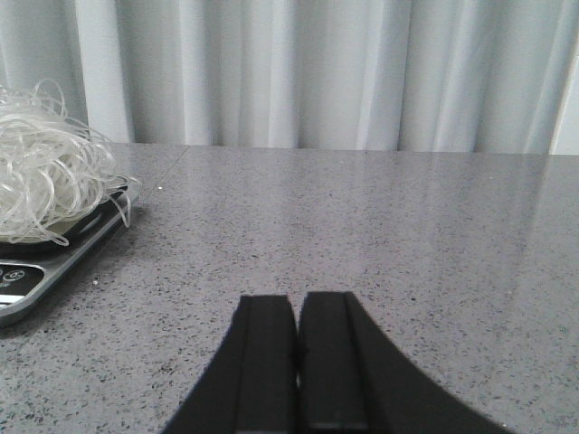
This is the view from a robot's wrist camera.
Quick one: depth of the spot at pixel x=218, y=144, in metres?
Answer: 0.707 m.
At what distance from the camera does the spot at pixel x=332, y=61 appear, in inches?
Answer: 26.6 in.
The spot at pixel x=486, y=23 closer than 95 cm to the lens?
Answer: Yes.
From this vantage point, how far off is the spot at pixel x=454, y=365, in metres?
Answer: 0.249 m.
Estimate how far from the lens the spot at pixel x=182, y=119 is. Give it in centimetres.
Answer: 70.1 cm.
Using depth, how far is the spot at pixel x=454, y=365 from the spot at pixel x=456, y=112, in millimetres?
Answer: 521 mm.
